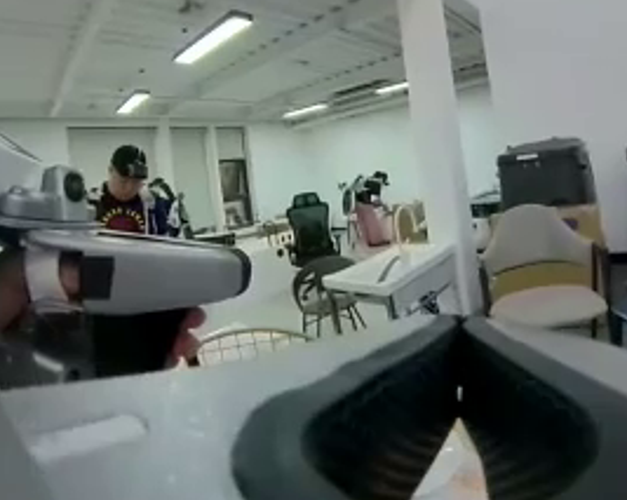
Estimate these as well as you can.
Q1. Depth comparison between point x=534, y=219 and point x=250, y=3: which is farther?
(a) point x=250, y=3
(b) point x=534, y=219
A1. (a)

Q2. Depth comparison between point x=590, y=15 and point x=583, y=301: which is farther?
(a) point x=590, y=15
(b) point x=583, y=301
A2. (a)

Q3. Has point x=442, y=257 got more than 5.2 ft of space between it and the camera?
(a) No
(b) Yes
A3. (b)

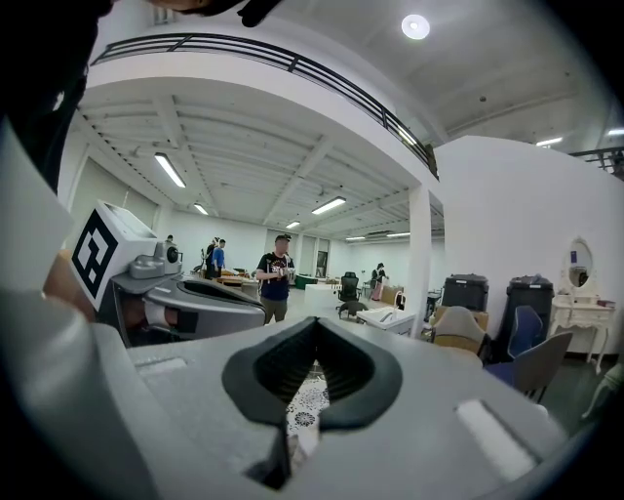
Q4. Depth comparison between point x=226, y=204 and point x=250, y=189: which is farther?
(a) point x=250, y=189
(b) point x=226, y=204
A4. (b)

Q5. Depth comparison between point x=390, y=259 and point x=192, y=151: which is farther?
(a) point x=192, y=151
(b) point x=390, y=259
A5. (b)

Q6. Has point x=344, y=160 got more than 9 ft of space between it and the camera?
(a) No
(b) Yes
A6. (a)

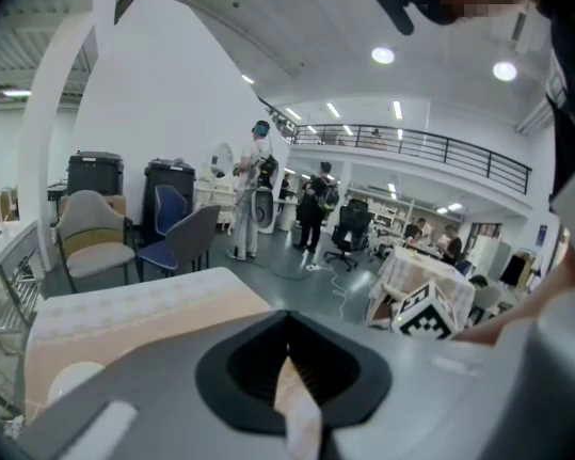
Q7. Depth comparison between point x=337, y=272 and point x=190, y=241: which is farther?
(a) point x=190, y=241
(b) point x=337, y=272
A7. (b)

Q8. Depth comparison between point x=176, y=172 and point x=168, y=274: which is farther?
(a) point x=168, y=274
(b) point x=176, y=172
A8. (b)

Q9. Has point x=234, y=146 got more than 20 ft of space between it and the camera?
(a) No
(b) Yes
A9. (a)

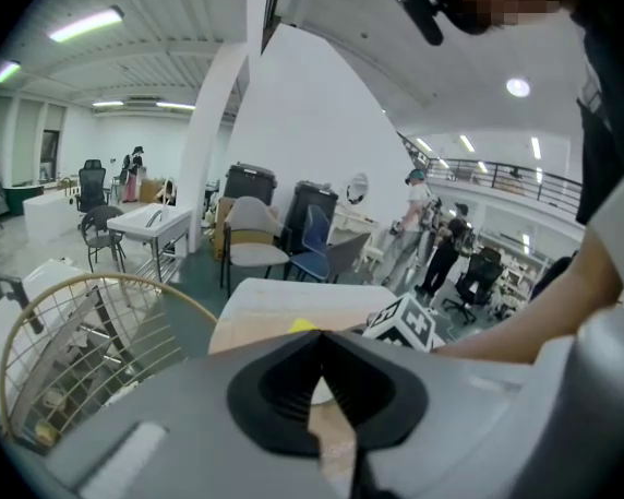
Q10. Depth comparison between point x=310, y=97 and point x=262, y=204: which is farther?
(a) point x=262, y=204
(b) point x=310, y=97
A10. (b)

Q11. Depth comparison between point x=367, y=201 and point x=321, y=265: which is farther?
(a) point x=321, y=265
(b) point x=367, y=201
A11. (b)

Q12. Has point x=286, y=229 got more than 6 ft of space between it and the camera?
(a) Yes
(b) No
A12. (b)

